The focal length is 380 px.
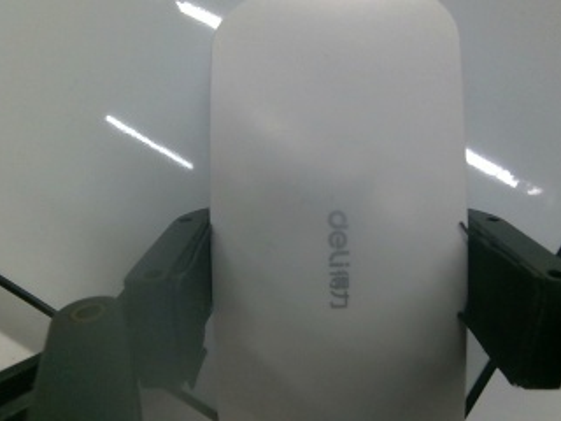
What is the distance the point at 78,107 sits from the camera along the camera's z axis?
0.12m

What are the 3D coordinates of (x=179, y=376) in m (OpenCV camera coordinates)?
(-0.019, 0.031, 0.073)

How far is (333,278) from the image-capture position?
0.09 meters

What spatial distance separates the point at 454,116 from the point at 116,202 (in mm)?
101

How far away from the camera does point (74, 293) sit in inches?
4.93

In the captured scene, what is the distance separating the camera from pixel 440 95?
90mm

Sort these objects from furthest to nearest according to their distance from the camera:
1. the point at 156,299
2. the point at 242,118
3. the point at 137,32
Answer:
the point at 137,32 > the point at 242,118 > the point at 156,299

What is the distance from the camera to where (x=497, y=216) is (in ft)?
0.34

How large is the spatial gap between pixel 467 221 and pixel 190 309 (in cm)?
6.5

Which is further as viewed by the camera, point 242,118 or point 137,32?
point 137,32

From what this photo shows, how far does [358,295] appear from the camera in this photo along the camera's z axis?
0.283ft

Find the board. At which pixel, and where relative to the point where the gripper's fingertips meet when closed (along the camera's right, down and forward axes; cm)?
[41,106], offset (-9.1, -4.0, 1.3)

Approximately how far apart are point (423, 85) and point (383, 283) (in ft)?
0.16

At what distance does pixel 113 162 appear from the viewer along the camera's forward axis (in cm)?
12.2

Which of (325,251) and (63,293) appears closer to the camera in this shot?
(325,251)

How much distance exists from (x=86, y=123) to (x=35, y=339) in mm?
84

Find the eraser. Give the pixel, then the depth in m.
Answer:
(335,218), 0.087 m

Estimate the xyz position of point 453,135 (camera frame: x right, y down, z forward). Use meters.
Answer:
(0.041, -0.018, 0.089)

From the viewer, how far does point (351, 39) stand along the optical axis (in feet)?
0.30
